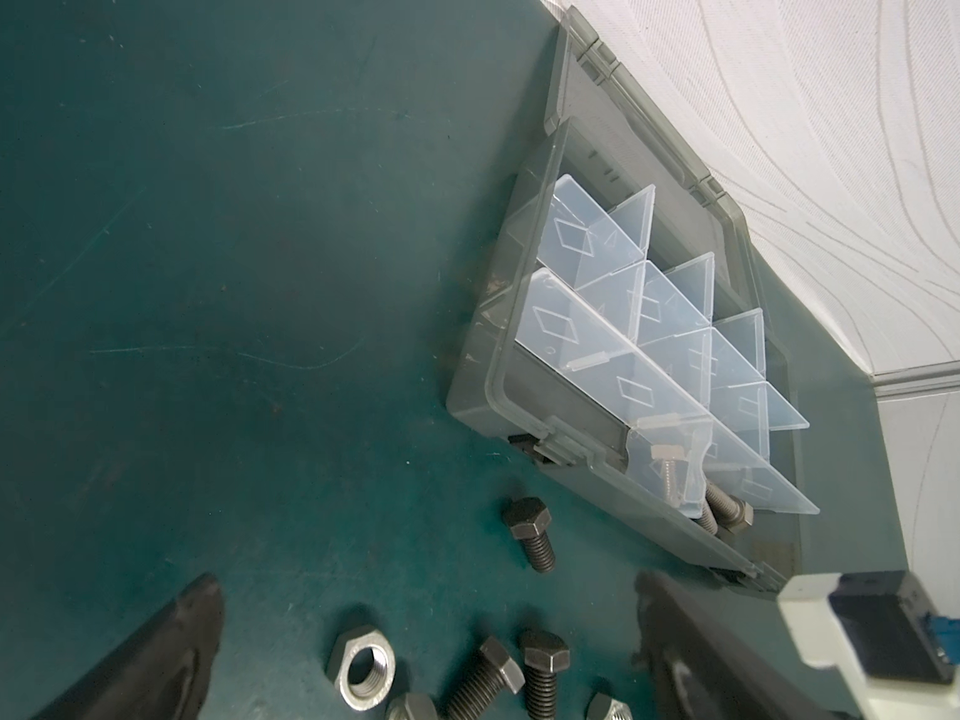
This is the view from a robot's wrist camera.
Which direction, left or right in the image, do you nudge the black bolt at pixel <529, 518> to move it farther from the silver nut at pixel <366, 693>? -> right
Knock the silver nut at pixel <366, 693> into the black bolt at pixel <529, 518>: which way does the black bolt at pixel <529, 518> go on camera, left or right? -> right
